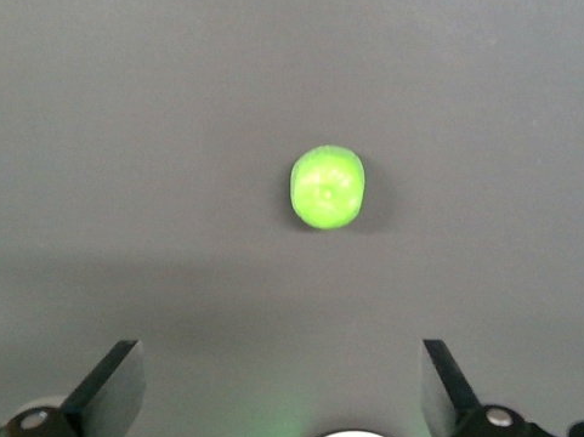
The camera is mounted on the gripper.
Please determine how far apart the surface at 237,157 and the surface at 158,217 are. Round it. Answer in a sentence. The surface at 158,217 lies at a distance from the surface at 237,157 of about 11 centimeters.
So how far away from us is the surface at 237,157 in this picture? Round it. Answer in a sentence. The distance between the camera and the surface at 237,157 comes out to 47 centimeters.
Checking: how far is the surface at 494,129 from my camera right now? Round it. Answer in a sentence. Along the camera's viewing axis, the surface at 494,129 is 44 centimeters out.
